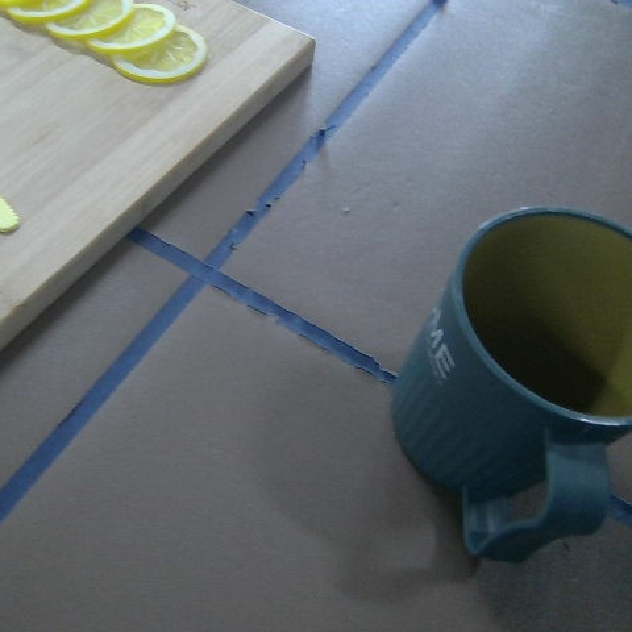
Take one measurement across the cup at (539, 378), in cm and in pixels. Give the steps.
True size ≈ 12.7 cm
Edge pixels: (463, 523), (621, 226)
Apparent size = √((621 − 463)² + (523 − 226)²) = 336 px
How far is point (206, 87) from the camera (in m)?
0.367
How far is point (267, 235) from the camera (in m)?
0.329
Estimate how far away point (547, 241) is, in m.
0.228
